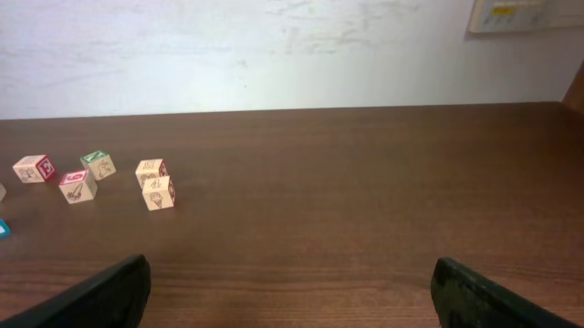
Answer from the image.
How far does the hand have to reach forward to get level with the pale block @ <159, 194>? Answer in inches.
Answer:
9.4 in
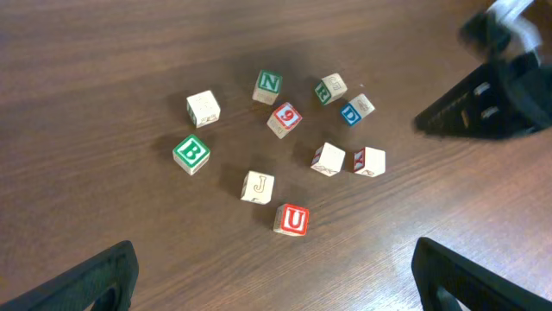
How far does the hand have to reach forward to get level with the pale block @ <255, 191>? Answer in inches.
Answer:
7.7 in
